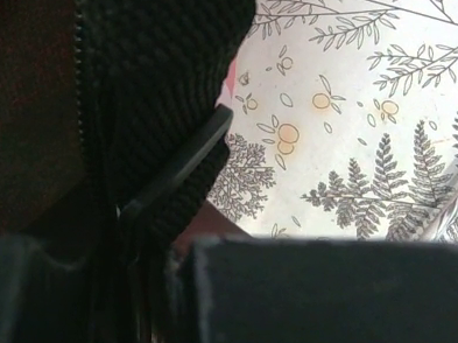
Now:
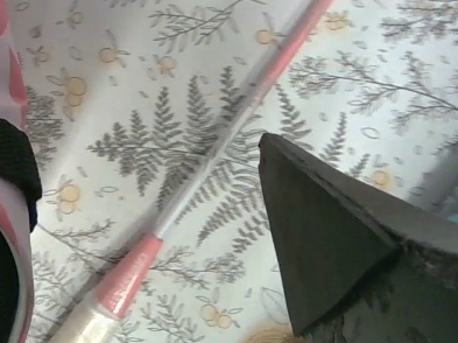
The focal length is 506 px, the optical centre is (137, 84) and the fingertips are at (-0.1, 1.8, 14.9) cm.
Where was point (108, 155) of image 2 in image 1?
[324, 205]
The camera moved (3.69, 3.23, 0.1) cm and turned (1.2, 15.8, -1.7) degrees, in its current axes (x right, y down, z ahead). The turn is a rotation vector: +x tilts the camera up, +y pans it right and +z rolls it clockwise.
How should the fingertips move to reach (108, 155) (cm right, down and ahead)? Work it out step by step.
Same point in image 1: (324, 205)
Lens distortion: small
With the camera's turn undone = (324, 205) rotated by (-1.2, -15.8, 1.7) degrees = (174, 212)
Shift in x = 174 − 108 = 66 px
Pixels from centre = 174 − 137 = 37 px
Depth = (focal length × move right − pixels from centre × move ahead) / shift = (506 × 3.69 − 37 × 0.1) / 66 = (1867.14 − 3.7) / 66 = 1863.44 / 66 = 28.2 cm
Right of the camera = (x − centre x) × depth / focal length = (108 − 137) × 28.2 / 506 = -1.6 cm
Down from the camera = (y − centre y) × depth / focal length = (155 − 84) × 28.2 / 506 = 4.0 cm
From the fingertips = (right, down, depth) − fingertips = (-1.6, 4.0, 28.2) − (-0.1, 1.8, 14.9) = (-1.5, 2.2, 13.3) cm
Would the fingertips close on that exact spot? no
